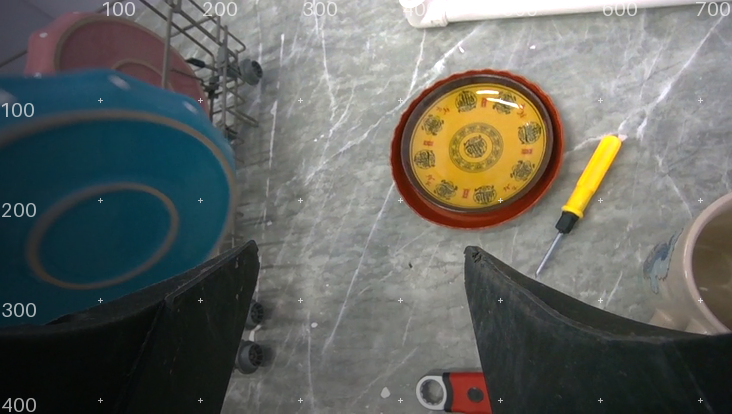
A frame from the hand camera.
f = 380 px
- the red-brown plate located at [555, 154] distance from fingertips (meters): 0.276
